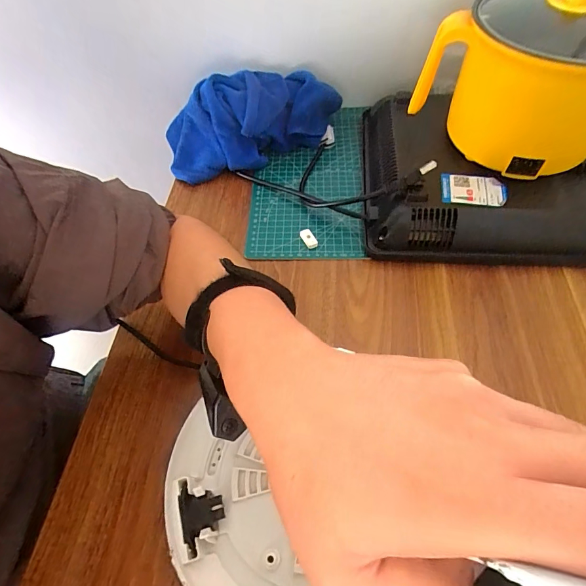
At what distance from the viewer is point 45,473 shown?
350 mm

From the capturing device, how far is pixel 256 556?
26.9 centimetres

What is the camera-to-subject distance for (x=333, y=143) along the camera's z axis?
537 millimetres

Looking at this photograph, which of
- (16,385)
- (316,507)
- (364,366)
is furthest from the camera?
(16,385)

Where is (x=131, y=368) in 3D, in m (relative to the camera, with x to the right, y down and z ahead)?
(-0.159, 0.074, 0.367)

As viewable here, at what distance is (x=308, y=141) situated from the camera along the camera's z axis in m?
0.524

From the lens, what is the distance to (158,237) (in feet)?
0.986

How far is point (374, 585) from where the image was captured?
120 mm

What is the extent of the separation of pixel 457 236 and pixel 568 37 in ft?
0.766

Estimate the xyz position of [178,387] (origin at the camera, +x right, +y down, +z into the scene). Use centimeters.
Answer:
(-10.7, 8.8, 34.7)

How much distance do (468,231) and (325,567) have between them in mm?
362

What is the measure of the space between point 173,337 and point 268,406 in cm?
23.5

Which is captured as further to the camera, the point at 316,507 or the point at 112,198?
the point at 112,198

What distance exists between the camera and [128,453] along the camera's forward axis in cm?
32.0

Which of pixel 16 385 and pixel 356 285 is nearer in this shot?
pixel 16 385

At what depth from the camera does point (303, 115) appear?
49.7cm

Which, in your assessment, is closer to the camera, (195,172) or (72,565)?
(72,565)

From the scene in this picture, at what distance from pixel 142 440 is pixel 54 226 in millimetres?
191

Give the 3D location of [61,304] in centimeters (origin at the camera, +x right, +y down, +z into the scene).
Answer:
(-16.3, 0.8, 26.1)

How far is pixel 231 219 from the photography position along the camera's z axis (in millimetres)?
476

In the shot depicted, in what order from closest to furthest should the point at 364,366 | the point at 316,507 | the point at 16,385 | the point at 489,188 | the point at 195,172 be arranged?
the point at 316,507 < the point at 364,366 < the point at 16,385 < the point at 489,188 < the point at 195,172

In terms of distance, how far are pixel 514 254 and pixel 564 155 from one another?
106mm

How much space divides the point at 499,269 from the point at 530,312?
0.055 metres
